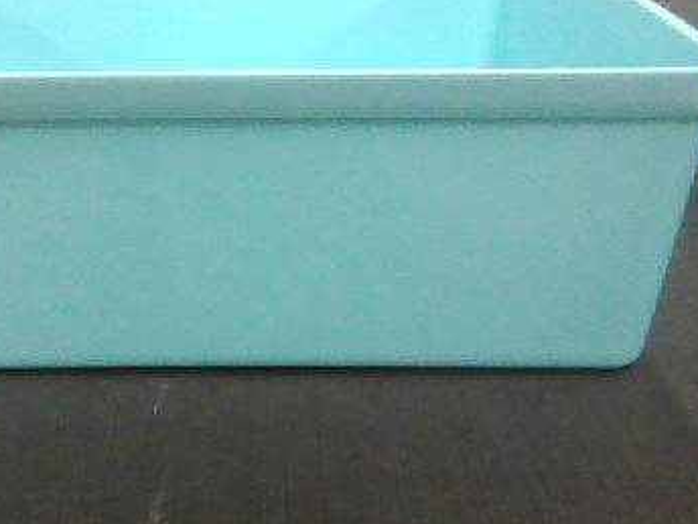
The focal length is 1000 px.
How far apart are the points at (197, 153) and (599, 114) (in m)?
0.110
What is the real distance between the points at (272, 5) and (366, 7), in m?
0.046
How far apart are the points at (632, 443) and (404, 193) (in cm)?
9.5
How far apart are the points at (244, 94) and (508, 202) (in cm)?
8.1
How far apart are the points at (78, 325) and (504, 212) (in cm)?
13.0
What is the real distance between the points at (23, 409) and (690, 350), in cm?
21.2
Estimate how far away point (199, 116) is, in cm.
27.2
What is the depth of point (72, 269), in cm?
29.4
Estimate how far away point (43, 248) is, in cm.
29.1
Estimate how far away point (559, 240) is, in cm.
28.7
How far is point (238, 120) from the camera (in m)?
0.273
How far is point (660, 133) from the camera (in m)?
0.272
